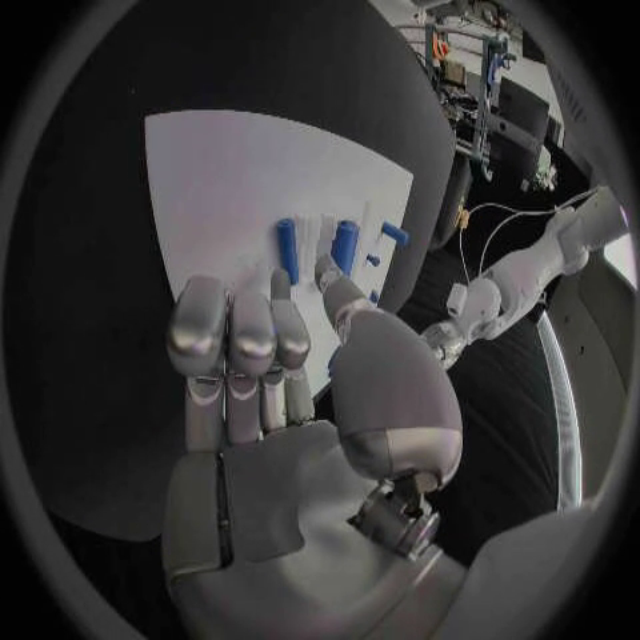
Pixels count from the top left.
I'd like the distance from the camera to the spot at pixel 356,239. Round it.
17cm
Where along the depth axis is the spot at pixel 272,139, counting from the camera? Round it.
10cm
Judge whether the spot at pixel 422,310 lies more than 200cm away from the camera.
No
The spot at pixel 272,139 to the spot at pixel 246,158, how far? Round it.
2cm
